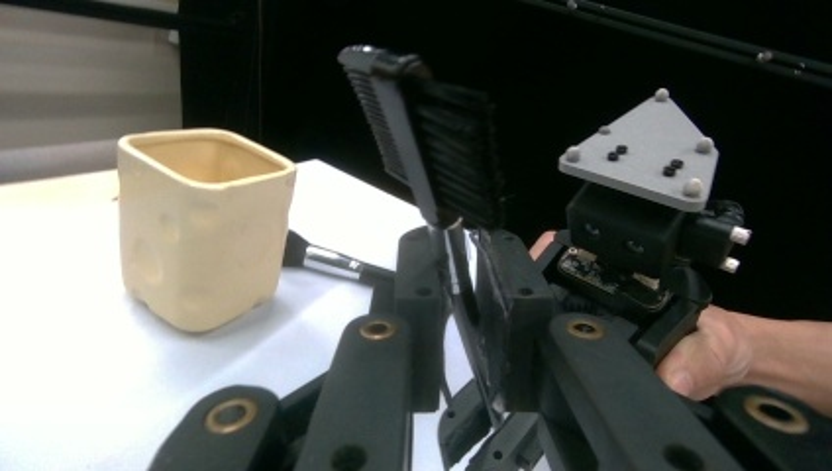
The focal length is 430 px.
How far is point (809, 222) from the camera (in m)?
0.879
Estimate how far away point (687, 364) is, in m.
0.174
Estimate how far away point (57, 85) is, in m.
1.211
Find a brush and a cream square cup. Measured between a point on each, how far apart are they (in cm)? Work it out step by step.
Brush: at (307, 256), depth ≈ 36.7 cm
Cream square cup: at (201, 224), depth ≈ 23.2 cm
Gap in the image plane ≈ 3.4 cm
Depth gap = 36.7 − 23.2 = 13.5 cm
Total distance = √(gap in the image plane² + depth gap²) = √(3.4² + 13.5²) = 13.9 cm
